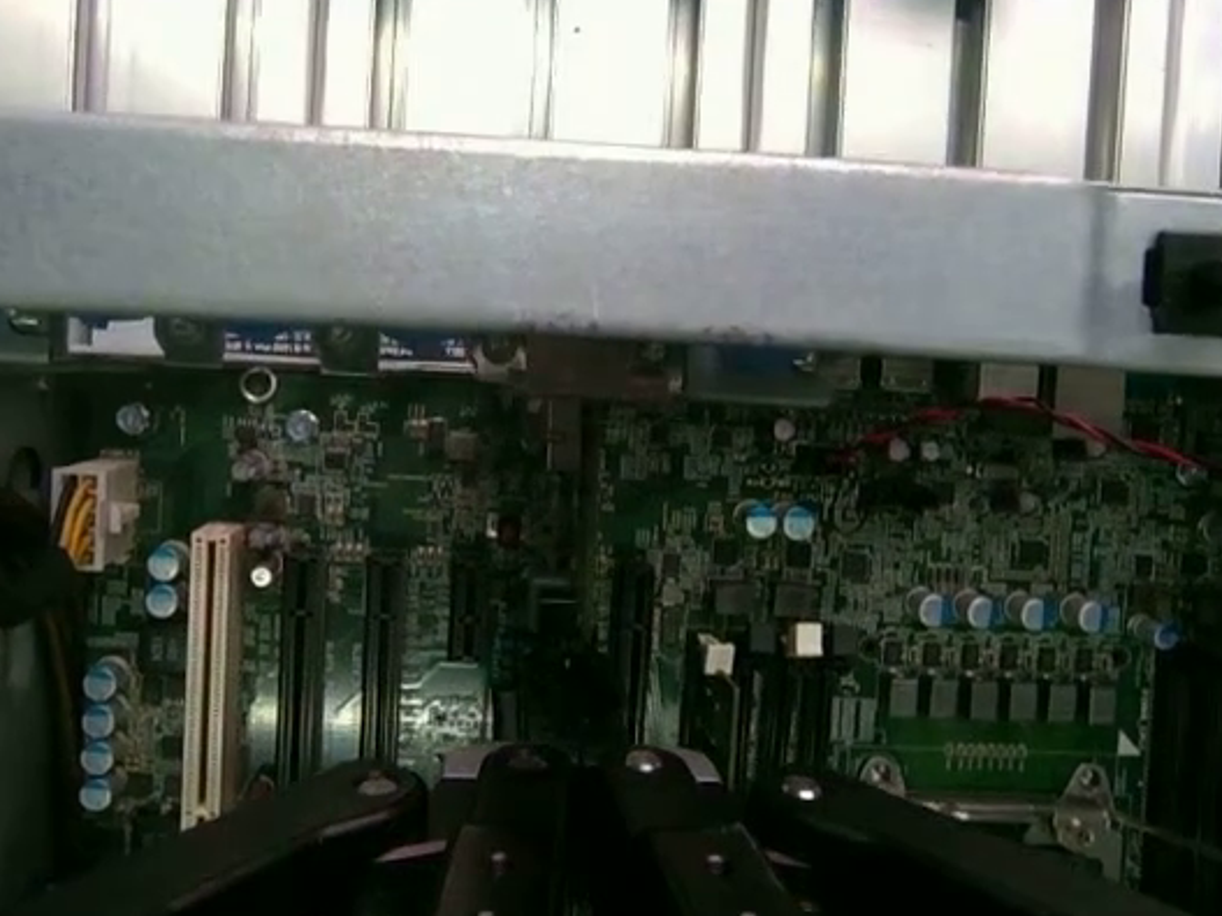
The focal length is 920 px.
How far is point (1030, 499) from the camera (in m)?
0.224
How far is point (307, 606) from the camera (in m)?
0.223
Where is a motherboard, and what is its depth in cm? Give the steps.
Location: (893, 590)
Edge pixels: (88, 603), (1191, 634)
Size in the image = √((1191 − 88)² + (634 − 603)²) = 1103 px
True size ≈ 28.2 cm
Depth = focal length × true size ÷ size in the image = 920 × 28.2 ÷ 1103 = 23.5 cm
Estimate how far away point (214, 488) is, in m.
0.226
